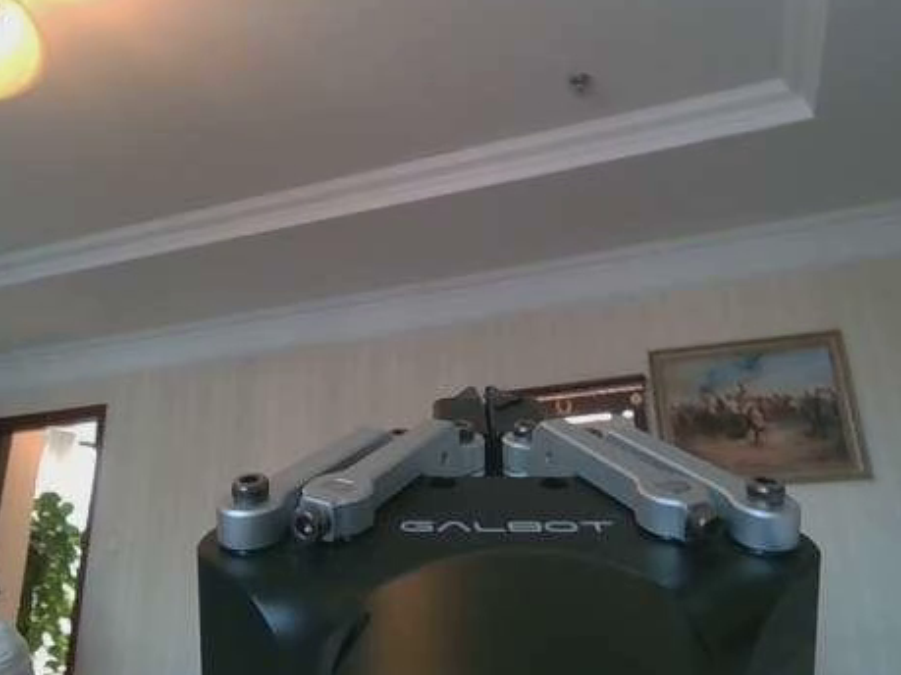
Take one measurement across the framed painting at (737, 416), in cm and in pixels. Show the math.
Actual size ≈ 77.6 cm
Edge pixels: (663, 425), (854, 403)
Size in pixels = sqrt((854 - 663)^2 + (425 - 403)^2) = 192 px
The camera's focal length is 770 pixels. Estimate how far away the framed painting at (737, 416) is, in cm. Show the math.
Depth = focal length * actual size / size in pixels = 770 * 77.6 / 192 = 311.2 cm
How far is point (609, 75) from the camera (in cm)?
259.2
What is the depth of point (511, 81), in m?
2.59
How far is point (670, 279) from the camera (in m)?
3.61
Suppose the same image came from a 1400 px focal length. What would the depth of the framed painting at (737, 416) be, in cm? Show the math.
Depth = focal length * actual size / size in pixels = 1400 * 77.6 / 192 = 565.8 cm
